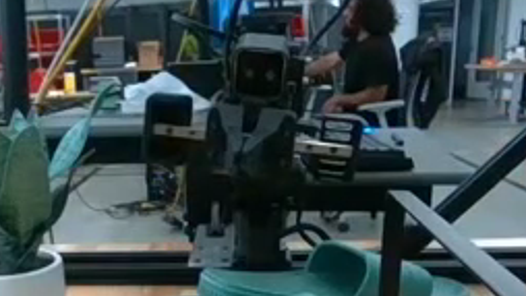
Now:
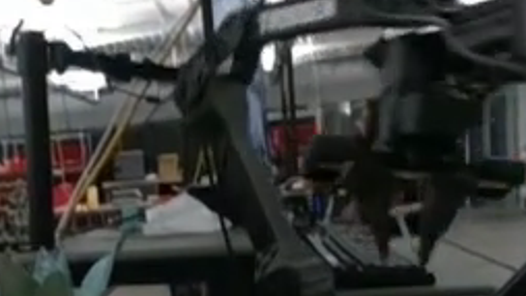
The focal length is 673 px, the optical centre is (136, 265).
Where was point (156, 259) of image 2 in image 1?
[132, 136]
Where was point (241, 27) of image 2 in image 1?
moved
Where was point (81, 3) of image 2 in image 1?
out of view
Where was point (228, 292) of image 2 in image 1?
[206, 172]
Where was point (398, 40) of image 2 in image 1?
moved
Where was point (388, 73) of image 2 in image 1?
moved
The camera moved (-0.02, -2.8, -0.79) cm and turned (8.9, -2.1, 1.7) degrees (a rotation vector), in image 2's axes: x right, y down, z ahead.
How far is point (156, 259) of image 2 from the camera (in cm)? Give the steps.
Same point in image 1: (132, 136)
Lens distortion: small
Without the rotation = (132, 136) rotated by (-8.9, 2.1, -1.7) degrees = (154, 242)
Parallax in y = 242 - 259 = -17 px
Pixels from centre = 242 - 265 = -23 px
Depth = (focal length * move down - pixels from centre * move ahead) / parallax = (673 * (-2.8) - (-23) * (-0.79)) / (-17) = (-1884.4 - 18.17) / (-17) = -1902.57 / (-17) = 111.9 cm
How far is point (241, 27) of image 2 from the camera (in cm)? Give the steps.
Same point in image 1: it moved, so can't triangulate
Estimated depth ≈ 74.4 cm
